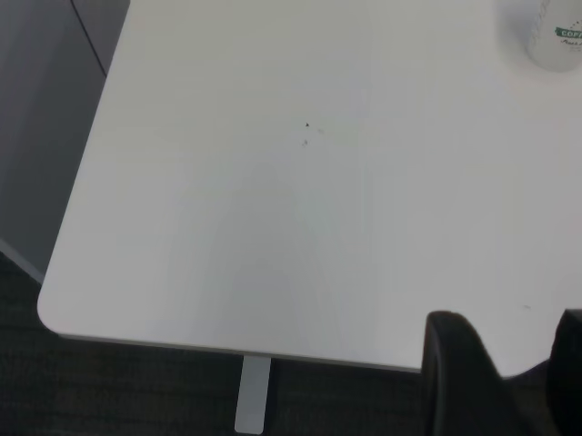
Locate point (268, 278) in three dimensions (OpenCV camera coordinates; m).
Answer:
(-0.025, 0.048, 0.497)

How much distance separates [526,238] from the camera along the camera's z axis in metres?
0.508

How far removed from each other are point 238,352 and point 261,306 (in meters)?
0.044

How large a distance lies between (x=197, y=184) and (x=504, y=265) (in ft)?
0.961

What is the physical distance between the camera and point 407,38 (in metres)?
0.612

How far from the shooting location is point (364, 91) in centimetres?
58.3

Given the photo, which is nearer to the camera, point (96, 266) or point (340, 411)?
point (96, 266)

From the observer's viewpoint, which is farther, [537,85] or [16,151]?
[16,151]

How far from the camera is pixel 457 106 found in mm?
572

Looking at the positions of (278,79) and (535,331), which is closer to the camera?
(535,331)

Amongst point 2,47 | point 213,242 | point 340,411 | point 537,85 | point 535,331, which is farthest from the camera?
point 340,411

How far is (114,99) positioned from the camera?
58.6cm

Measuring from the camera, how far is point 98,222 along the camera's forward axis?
1.723 feet

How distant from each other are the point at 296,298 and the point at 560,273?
0.764 feet

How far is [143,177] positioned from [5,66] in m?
0.450

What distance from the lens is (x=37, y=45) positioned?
3.003 feet

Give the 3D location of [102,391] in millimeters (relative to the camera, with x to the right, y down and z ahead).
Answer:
(-458, 393, 1322)

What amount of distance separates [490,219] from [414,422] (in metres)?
0.886

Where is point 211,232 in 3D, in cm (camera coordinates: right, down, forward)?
(-8.0, 0.8, 51.8)

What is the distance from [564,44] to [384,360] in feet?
1.166

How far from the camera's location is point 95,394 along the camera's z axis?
131.9 centimetres

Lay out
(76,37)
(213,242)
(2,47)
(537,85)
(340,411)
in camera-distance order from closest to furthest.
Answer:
1. (213,242)
2. (537,85)
3. (2,47)
4. (76,37)
5. (340,411)

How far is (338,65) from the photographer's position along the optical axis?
1.963 feet
